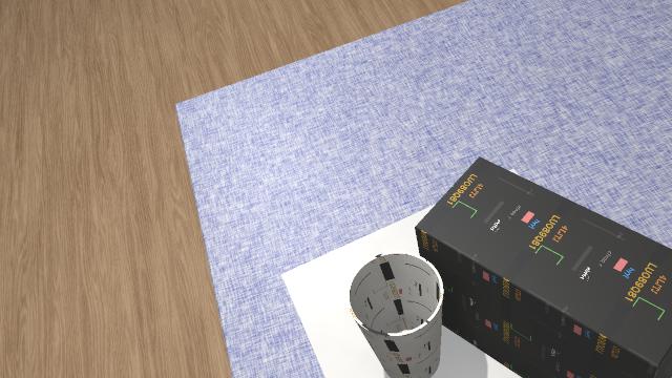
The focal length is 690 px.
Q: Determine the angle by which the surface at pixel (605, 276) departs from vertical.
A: 90 degrees.
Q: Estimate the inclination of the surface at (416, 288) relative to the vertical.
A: 6 degrees.
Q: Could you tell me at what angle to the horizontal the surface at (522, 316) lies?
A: 90 degrees.
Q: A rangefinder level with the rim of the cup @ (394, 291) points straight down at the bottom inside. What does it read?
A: 4.9 inches.
